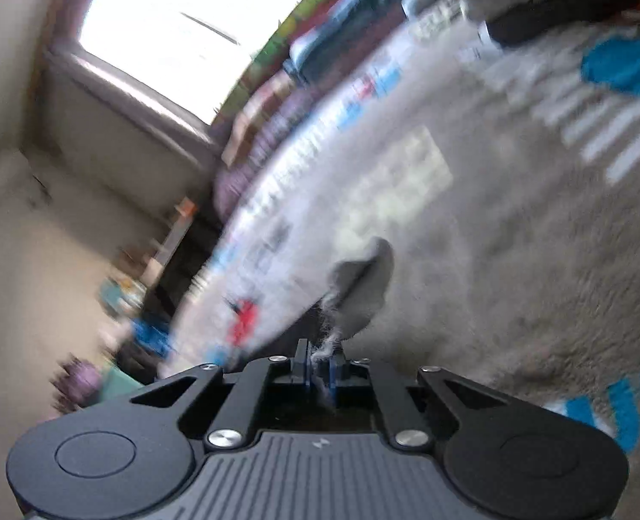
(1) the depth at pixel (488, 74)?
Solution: approx. 0.241 metres
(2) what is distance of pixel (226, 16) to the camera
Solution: approx. 1.289 metres
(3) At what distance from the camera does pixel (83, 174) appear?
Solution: approx. 1.861 metres
